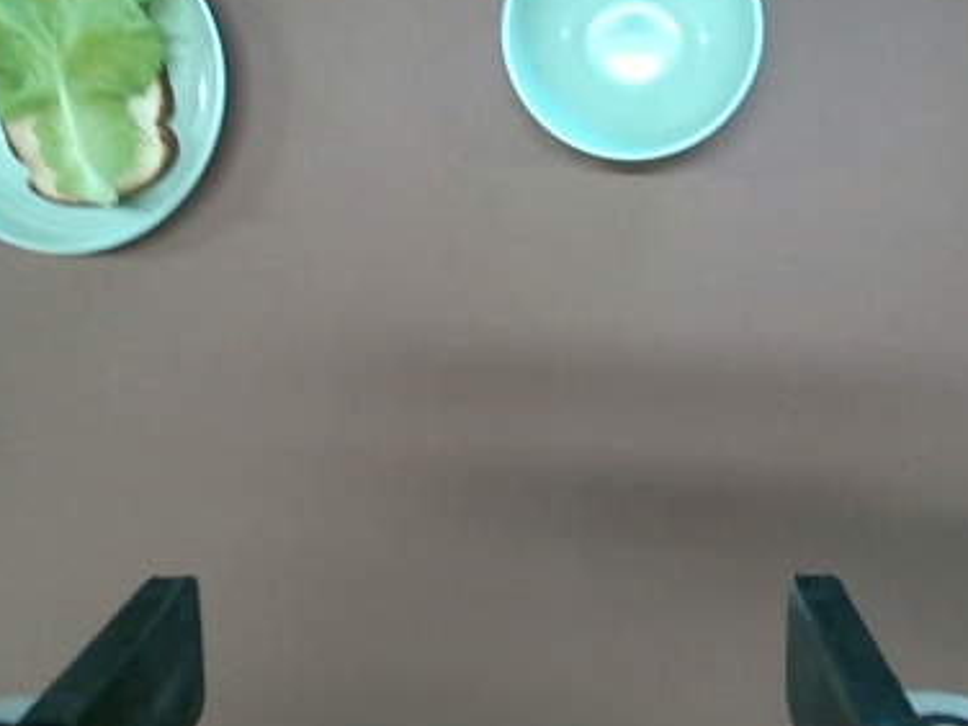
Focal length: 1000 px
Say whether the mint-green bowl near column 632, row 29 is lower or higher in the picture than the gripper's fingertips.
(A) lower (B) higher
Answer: B
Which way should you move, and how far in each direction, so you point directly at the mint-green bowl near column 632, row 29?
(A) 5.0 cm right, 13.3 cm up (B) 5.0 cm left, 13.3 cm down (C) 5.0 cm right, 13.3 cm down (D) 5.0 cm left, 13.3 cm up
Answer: A
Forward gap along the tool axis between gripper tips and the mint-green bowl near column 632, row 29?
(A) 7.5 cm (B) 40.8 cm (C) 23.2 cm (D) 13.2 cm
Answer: B
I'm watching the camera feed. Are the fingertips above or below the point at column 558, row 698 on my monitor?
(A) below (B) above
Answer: B
